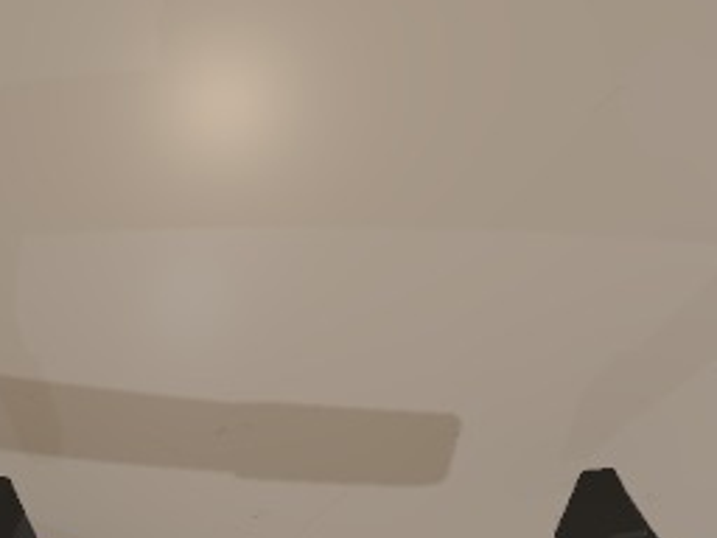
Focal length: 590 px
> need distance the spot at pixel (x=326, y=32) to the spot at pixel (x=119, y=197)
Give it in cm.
Approximately 4.0 centimetres.
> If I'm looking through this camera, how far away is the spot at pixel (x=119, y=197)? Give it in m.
Approximately 0.086 metres.
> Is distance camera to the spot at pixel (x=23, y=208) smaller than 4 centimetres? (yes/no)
No.
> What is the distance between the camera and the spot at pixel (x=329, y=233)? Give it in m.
Approximately 0.092 metres.
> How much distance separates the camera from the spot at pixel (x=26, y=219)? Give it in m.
Approximately 0.085 metres.
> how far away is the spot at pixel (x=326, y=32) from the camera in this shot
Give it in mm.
Approximately 78 millimetres.
